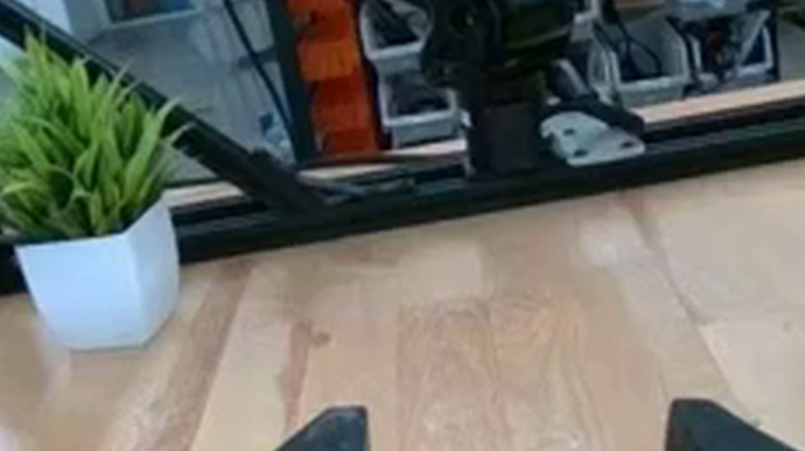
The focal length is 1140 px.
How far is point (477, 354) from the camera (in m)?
0.538
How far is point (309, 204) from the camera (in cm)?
72.6
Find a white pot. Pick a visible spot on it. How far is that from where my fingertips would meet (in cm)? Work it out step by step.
Where the fingertips would meet: pixel (508, 446), depth ≈ 10.9 cm
White pot: pixel (103, 274), depth ≈ 60.4 cm
Ahead = object depth − fingertip depth = 60.4 − 10.9 = 49.5 cm
Right of the fingertips ≈ -16.7 cm
Down from the fingertips ≈ -0.7 cm
Distance = √(ahead² + right² + down²) = √(49.5² + (-16.7)² + (-0.7)²) = 52.2 cm
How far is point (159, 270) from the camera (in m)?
0.634
